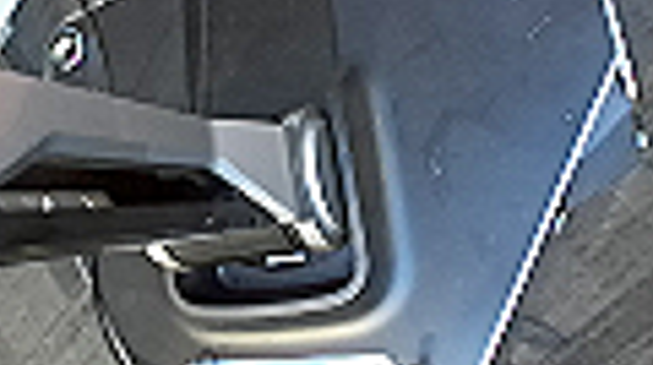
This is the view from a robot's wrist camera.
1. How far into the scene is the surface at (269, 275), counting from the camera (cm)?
Close to 50.5 cm.
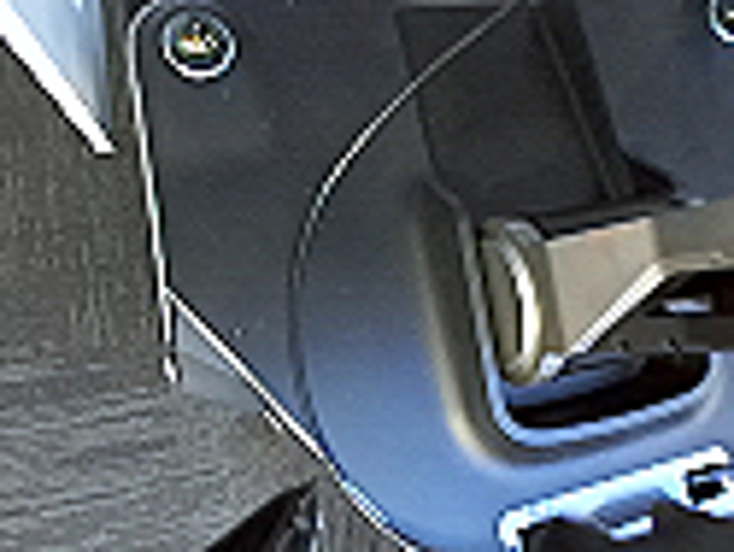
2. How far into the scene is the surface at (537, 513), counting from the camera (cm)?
Close to 40.0 cm.
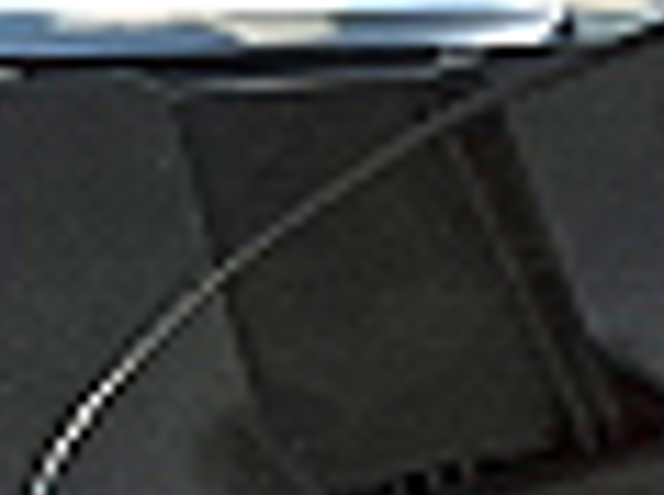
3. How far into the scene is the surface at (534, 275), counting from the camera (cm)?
Close to 57.3 cm.
